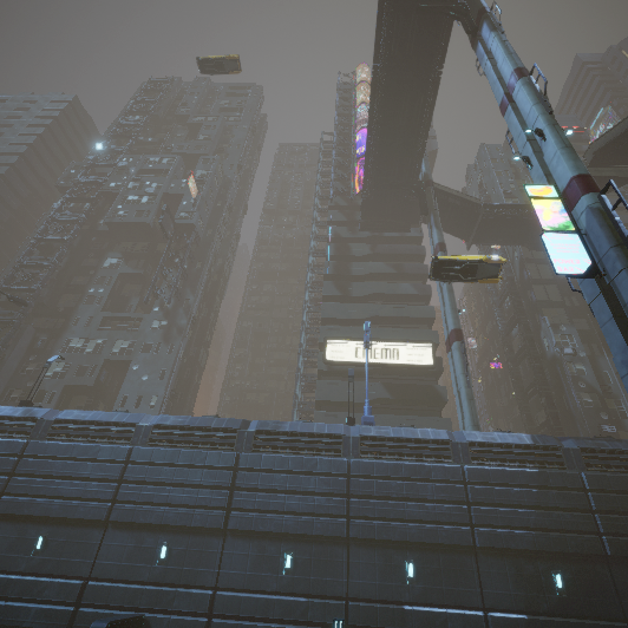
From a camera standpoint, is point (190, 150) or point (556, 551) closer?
point (556, 551)

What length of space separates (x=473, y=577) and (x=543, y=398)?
25.4 m

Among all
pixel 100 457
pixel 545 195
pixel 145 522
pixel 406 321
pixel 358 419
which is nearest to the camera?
pixel 545 195

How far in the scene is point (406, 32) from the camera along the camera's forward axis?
2840 centimetres

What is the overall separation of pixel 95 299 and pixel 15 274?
32.2 ft

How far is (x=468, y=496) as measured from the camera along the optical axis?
1958 centimetres

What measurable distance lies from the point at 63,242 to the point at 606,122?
9438 cm

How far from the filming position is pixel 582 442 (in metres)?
21.4

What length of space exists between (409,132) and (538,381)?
27.0 meters

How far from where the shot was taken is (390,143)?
36147 millimetres

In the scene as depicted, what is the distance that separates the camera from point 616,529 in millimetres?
18410

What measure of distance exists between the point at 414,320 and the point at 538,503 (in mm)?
22559

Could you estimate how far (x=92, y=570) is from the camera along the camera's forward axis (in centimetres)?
1846

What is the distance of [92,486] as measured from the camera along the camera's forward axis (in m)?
20.3

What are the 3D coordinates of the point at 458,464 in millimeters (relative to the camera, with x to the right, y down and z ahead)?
(7820, 8078, 20680)

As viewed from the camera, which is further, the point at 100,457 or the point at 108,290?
the point at 108,290

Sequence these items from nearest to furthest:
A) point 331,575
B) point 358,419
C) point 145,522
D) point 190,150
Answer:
point 331,575
point 145,522
point 358,419
point 190,150

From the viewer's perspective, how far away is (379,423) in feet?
109

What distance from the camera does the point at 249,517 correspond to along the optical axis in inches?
758

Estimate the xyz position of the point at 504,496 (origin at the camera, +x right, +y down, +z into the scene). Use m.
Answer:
(9.63, 9.15, 19.36)

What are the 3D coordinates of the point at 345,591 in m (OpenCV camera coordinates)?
(1.43, 12.52, 17.65)

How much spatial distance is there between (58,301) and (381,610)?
4622 centimetres

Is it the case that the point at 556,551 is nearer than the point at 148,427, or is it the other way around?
the point at 556,551
